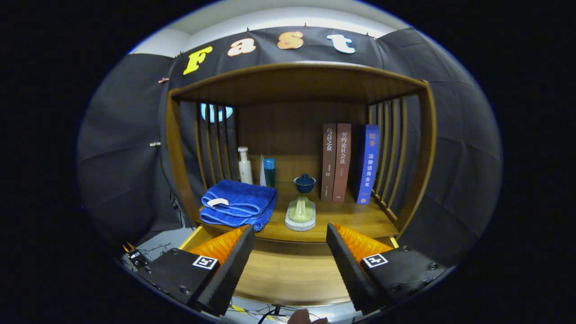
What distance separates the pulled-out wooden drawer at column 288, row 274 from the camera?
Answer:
266 millimeters, roughly.
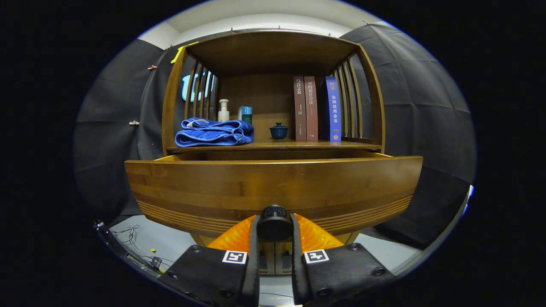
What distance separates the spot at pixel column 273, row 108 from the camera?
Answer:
569 millimeters, roughly.
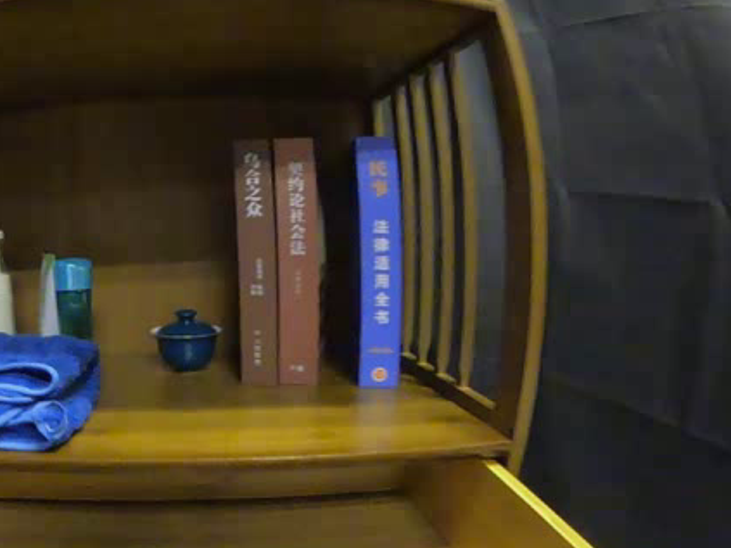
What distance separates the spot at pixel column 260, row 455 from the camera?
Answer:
355 millimeters, roughly.
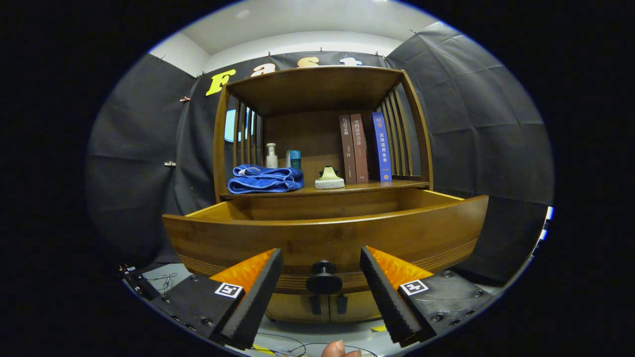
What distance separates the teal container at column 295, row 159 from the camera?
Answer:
553 millimeters, roughly.
